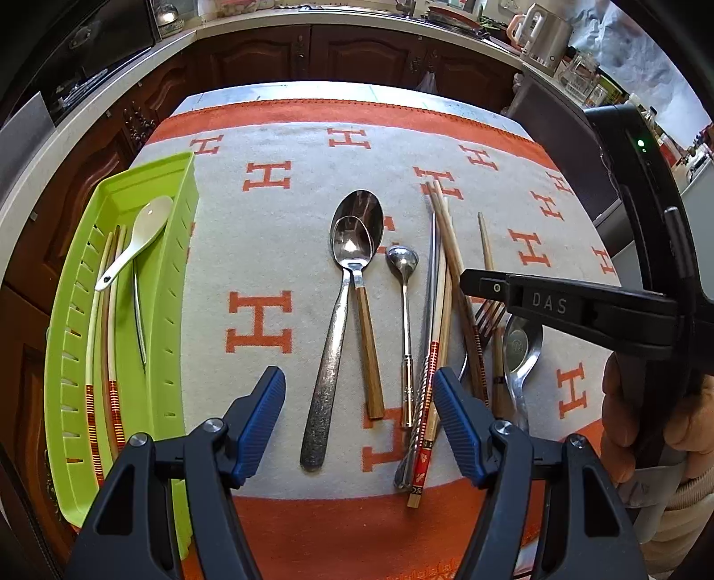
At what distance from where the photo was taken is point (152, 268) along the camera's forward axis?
182mm

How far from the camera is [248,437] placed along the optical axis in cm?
7.6

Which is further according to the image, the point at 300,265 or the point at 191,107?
the point at 191,107

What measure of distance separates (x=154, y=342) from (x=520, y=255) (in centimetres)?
31.1

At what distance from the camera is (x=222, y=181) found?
231mm

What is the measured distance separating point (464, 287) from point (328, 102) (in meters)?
0.328

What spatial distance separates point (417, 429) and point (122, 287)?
256 mm

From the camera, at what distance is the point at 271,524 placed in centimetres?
12.5

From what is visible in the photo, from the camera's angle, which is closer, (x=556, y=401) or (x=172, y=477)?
(x=172, y=477)

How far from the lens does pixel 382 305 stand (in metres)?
0.197

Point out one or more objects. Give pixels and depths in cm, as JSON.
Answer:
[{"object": "fork", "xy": [487, 313], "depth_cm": 20.2}, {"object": "orange-and-white cloth", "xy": [277, 215], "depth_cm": 21.9}, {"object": "white ceramic spoon", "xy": [143, 232], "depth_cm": 18.0}, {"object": "green slotted tray", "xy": [174, 268], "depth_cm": 16.2}, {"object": "small spoon", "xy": [402, 261], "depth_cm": 21.0}]

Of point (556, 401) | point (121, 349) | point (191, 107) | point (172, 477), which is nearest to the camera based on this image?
point (172, 477)

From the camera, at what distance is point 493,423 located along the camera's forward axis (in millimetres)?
77

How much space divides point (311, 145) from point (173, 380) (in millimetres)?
263

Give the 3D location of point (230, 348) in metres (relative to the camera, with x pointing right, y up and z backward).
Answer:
(-0.084, -0.031, -0.170)

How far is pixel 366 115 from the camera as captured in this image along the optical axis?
30.9 centimetres

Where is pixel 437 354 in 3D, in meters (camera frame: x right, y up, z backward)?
(0.056, -0.035, -0.179)

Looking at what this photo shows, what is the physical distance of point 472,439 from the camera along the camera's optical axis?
0.073 m
